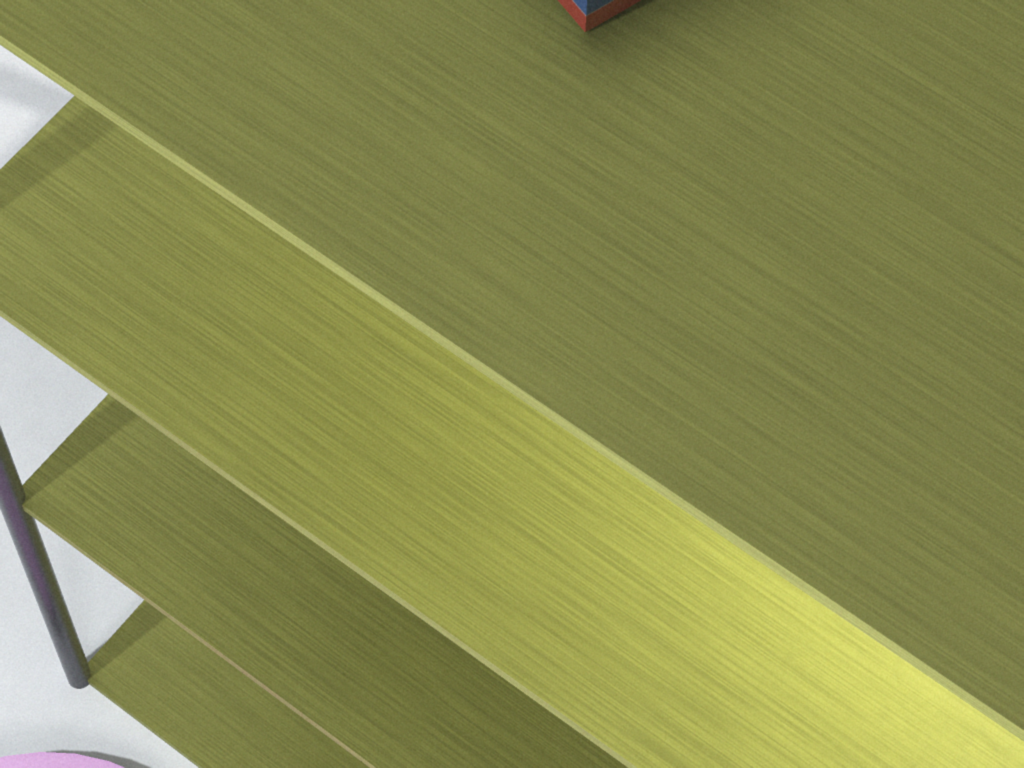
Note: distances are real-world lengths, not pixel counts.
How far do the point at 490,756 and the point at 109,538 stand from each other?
0.181 metres

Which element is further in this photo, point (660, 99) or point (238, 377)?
point (238, 377)

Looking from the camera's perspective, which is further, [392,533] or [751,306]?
[392,533]

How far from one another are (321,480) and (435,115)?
0.667 ft

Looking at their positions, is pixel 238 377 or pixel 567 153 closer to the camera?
pixel 567 153

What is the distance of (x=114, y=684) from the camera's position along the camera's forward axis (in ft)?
4.089

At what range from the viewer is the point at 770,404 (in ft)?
2.126

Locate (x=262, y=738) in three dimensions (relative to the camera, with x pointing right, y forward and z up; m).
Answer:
(-0.118, 1.234, -0.168)

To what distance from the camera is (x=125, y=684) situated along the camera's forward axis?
49.07 inches

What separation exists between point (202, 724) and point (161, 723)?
0.064 feet

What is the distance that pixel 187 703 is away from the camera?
1242 millimetres

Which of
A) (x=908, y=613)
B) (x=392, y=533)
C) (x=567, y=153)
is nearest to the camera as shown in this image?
(x=908, y=613)

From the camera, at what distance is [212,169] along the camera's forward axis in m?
0.678

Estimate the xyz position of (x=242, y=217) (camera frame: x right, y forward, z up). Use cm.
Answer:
(-9.3, 90.3, 5.8)

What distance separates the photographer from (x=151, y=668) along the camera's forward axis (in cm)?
125.0

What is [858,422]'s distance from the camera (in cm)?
64.6

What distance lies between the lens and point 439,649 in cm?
104.3

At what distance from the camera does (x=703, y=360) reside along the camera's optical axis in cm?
65.4

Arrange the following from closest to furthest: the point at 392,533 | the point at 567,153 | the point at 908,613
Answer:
the point at 908,613
the point at 567,153
the point at 392,533

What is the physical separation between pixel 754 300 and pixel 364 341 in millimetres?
246

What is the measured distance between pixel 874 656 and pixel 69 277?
300 millimetres

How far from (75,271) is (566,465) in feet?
0.598

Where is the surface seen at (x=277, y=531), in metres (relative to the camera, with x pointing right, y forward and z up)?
(-0.096, 1.066, -0.060)
